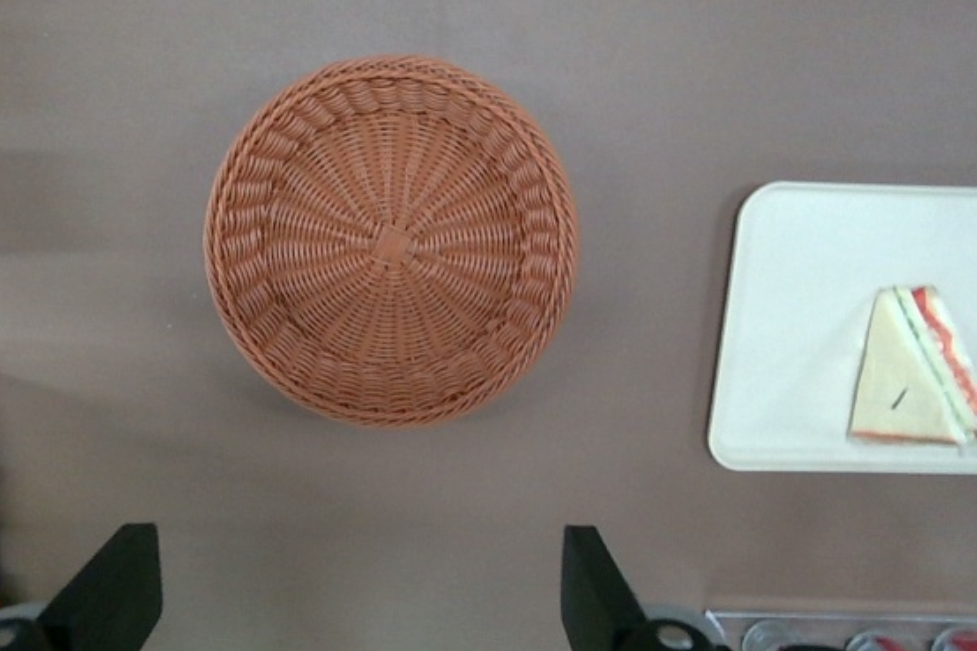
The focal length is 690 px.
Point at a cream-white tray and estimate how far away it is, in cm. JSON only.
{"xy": [801, 327], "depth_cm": 61.7}
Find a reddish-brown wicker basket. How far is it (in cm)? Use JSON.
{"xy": [392, 239], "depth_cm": 57.6}
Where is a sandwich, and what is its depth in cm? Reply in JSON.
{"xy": [912, 392], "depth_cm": 57.3}
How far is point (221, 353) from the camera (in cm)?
61.2
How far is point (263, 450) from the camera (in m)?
0.634
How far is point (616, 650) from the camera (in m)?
0.111
